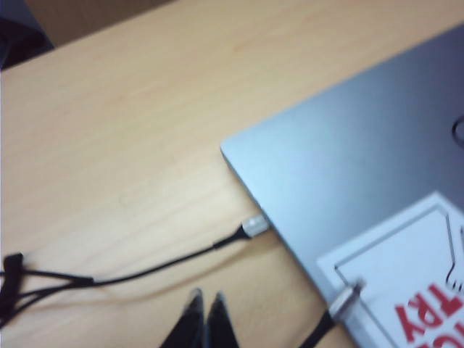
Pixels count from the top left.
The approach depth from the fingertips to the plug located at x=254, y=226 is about 11.8 cm.
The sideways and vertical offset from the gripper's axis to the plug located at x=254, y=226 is 1.9 cm right and 6.3 cm down.
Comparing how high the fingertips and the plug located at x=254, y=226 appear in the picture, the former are lower.
